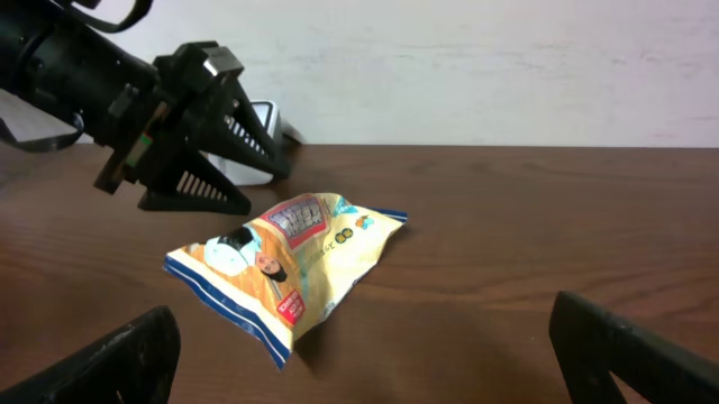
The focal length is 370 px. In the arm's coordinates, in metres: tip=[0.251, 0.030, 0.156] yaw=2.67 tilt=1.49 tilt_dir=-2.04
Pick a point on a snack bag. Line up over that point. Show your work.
Snack bag: at (303, 268)
Spot straight below the gripper: below the image
Offset right in the image ~ -0.048 m
Offset up in the image ~ 0.158 m
Image right, in the arm's axes = (cos(yaw), sin(yaw)) = (cos(2.67), sin(2.67)) = (-0.891, 0.454)
Image up, in the arm's axes = (-sin(yaw), cos(yaw)) = (-0.454, -0.891)
Move = offset right * image right + offset up * image up = -0.048 * (-0.891, 0.454) + 0.158 * (-0.454, -0.891) = (-0.029, -0.163) m
New position = tip + move = (0.251, 0.030) + (-0.029, -0.163) = (0.222, -0.133) m
Distance to move = sqrt((-0.029)**2 + (-0.163)**2) = 0.166 m
Lined up to begin with (within 0.02 m)? 0.166 >= 0.02, so no
